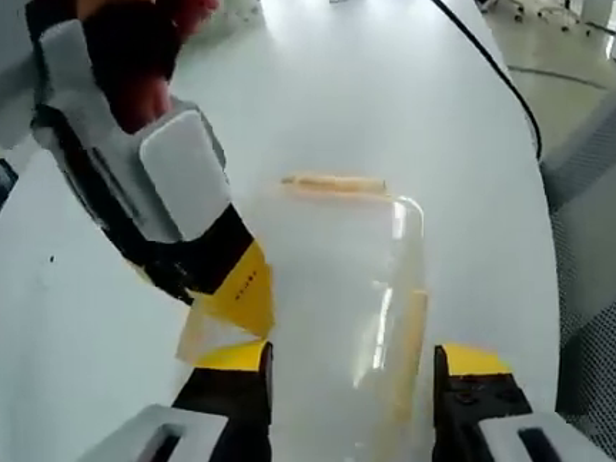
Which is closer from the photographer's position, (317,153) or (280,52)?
(317,153)

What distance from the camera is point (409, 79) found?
1.039 feet

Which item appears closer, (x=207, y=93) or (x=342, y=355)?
(x=342, y=355)

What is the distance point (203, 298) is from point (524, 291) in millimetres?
207

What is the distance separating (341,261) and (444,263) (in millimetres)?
77

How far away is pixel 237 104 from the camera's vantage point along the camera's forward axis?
0.374 m

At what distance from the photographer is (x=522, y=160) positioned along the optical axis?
22.6cm

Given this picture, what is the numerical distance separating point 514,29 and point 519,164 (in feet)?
8.766

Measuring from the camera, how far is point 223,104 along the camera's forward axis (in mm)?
385

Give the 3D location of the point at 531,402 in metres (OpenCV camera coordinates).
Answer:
(0.143, 0.123, 0.138)

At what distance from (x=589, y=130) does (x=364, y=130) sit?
0.220 meters

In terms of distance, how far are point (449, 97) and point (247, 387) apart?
333 mm

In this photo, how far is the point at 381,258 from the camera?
221 millimetres

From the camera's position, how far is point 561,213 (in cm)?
20.7

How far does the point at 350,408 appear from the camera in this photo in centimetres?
17.5

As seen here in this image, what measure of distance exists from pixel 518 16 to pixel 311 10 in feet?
9.153

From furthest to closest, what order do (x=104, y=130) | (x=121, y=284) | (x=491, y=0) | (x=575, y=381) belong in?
1. (x=491, y=0)
2. (x=121, y=284)
3. (x=575, y=381)
4. (x=104, y=130)

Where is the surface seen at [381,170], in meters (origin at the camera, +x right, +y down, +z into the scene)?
(0.065, -0.054, 0.261)

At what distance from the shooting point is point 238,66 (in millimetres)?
438

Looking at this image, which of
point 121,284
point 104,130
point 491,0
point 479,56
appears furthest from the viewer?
point 491,0

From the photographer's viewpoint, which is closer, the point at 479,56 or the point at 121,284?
the point at 121,284

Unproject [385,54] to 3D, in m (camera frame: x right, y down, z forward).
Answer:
(0.100, -0.242, 0.355)

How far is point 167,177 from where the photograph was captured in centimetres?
6.7
